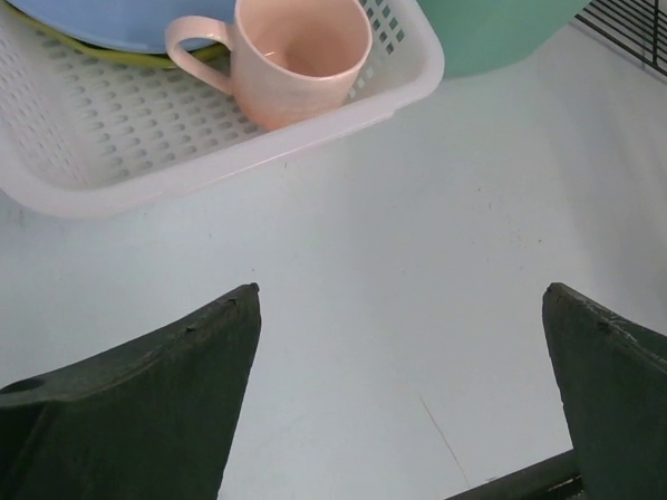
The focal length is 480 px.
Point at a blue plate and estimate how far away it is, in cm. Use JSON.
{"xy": [112, 3], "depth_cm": 33.5}
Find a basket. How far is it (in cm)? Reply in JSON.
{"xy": [102, 136], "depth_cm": 32.1}
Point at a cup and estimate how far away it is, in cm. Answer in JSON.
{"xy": [299, 34], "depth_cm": 36.2}
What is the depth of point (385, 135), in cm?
41.6
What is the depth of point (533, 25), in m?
0.414
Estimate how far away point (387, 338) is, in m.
0.364
